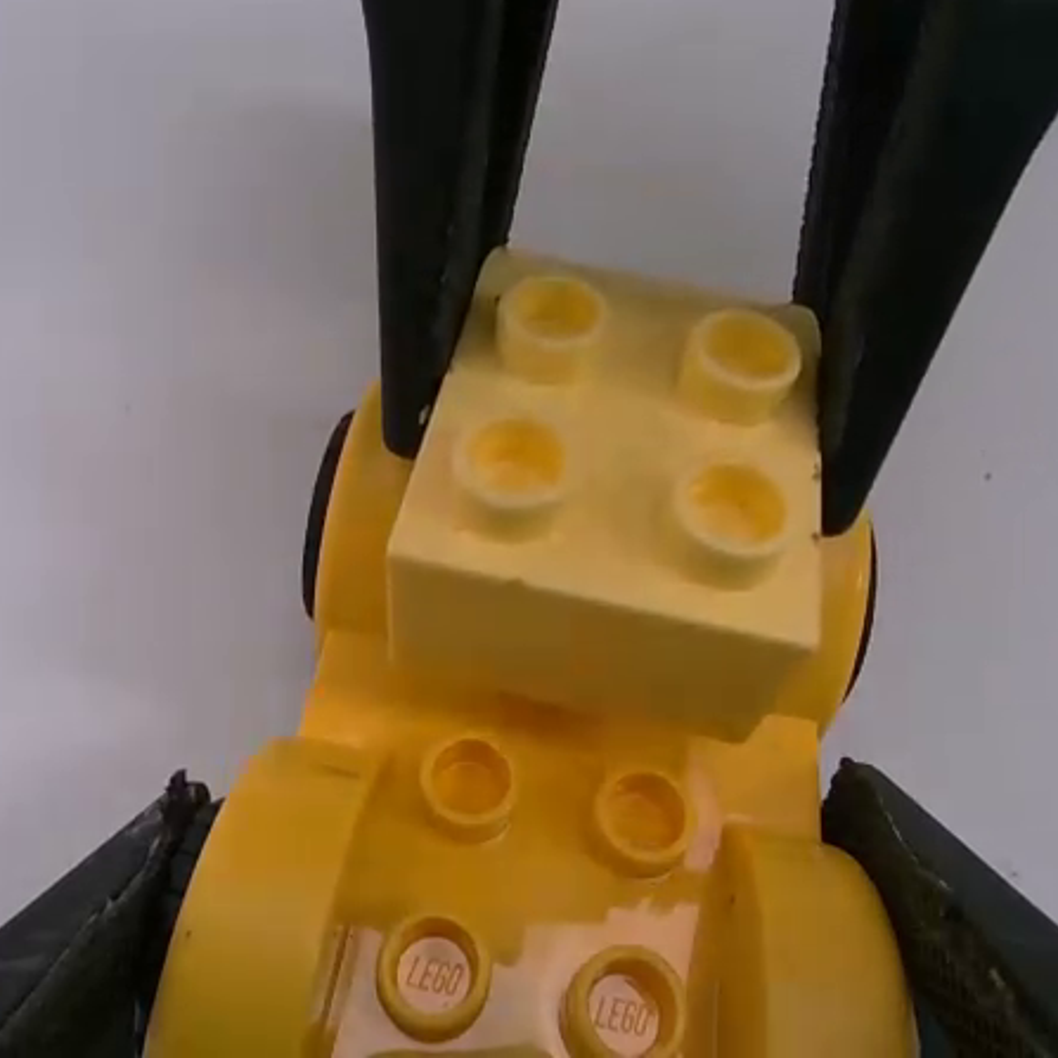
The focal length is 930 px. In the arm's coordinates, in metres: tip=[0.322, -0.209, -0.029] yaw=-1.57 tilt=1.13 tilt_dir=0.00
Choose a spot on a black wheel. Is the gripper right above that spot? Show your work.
Black wheel: pixel (318, 519)
Going straight down, the gripper lands at: (481, 834)
Gap right in the picture ~ -0.018 m
Gap up in the picture ~ 0.031 m
Picture right, in the arm's axes = (cos(yaw), sin(yaw)) = (cos(-1.57), sin(-1.57)) = (0.001, -1.000)
Picture up, in the arm's axes = (-sin(yaw), cos(yaw)) = (1.000, 0.001)
Move = gap right * picture right + gap up * picture up = -0.018 * (0.001, -1.000) + 0.031 * (1.000, 0.001) = (0.031, 0.018) m
Goal = tip + move = (0.322, -0.209) + (0.031, 0.018) = (0.353, -0.191) m
Distance to move = sqrt(0.031**2 + 0.018**2) = 0.036 m
Lined up (within 0.02 m)? 0.036 >= 0.02, so no
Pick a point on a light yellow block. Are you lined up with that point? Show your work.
Light yellow block: pixel (607, 536)
Going straight down, the gripper lands at: (481, 834)
Gap right in the picture ~ 0.010 m
Gap up in the picture ~ 0.012 m
Picture right, in the arm's axes = (cos(yaw), sin(yaw)) = (cos(-1.57), sin(-1.57)) = (0.001, -1.000)
Picture up, in the arm's axes = (-sin(yaw), cos(yaw)) = (1.000, 0.001)
Move = gap right * picture right + gap up * picture up = 0.010 * (0.001, -1.000) + 0.012 * (1.000, 0.001) = (0.012, -0.010) m
Goal = tip + move = (0.322, -0.209) + (0.012, -0.010) = (0.334, -0.219) m
Distance to move = sqrt(0.012**2 + (-0.010)**2) = 0.016 m
Lined up (within 0.02 m)? 0.016 < 0.02, so yes
